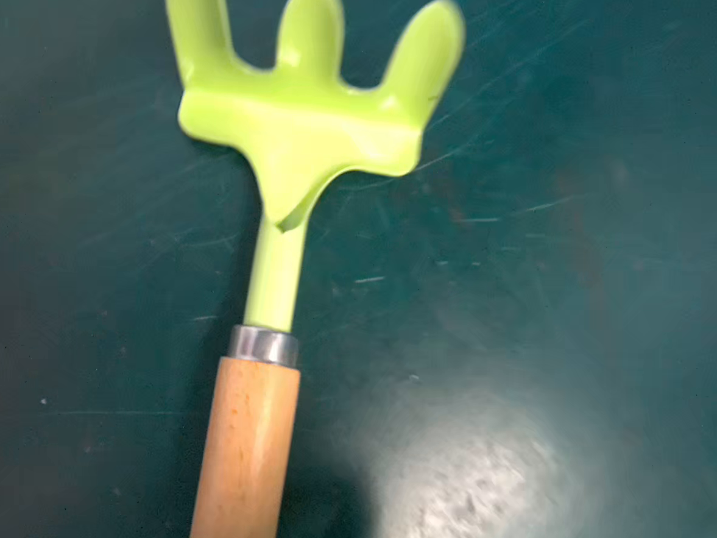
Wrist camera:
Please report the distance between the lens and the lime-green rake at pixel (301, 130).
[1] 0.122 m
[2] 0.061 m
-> 1
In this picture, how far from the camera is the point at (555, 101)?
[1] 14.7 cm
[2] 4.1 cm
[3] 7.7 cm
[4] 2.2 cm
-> 1
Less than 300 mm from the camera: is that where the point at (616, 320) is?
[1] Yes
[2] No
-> 1
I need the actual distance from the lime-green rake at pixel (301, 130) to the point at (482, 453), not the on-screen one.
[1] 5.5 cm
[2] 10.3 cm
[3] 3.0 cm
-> 2
